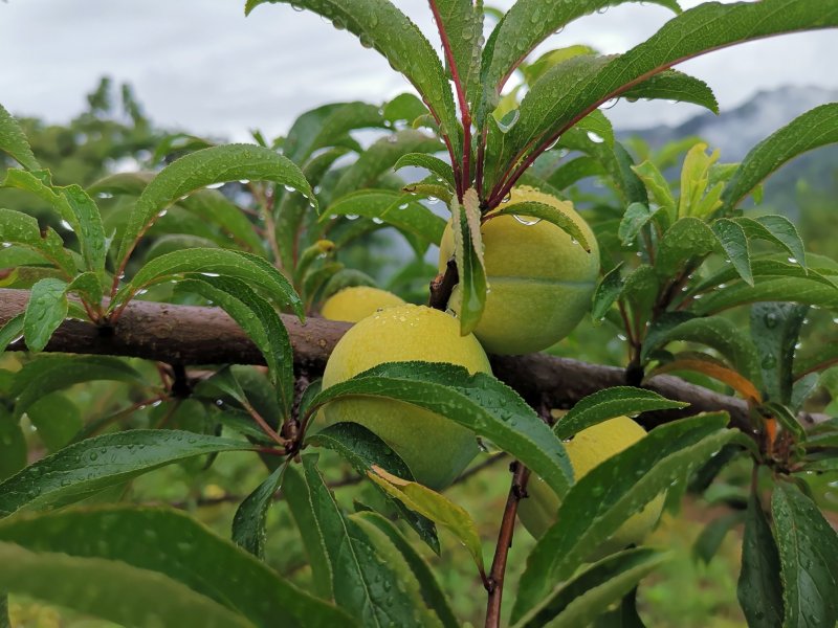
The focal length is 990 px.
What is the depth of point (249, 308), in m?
0.274
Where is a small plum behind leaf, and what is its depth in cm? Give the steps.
Position in the image: (400, 418)
Edge pixels: (381, 311), (442, 487)
Size in the image = sqrt((442 - 381)**2 + (487 - 311)**2) = 186 px
Physical size ~ 4.9 cm
Distance = focal length * physical size / size in the image = 990 * 4.9 / 186 = 26.1 cm
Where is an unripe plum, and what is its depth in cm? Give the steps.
Position in the image: (531, 278)
Edge pixels: (516, 352), (548, 195)
Size in the image = sqrt((548 - 516)**2 + (352 - 195)**2) = 160 px
Physical size ~ 4.6 cm
Distance = focal length * physical size / size in the image = 990 * 4.6 / 160 = 28.5 cm
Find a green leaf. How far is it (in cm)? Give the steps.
Position in the image: (468, 410)
Edge pixels: (366, 371), (567, 456)
Size in the image = sqrt((567 - 366)**2 + (456 - 371)**2) = 218 px
Physical size ~ 5.0 cm
Distance = focal length * physical size / size in the image = 990 * 5.0 / 218 = 22.7 cm
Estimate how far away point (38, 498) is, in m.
0.231
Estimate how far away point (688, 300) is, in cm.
32.5
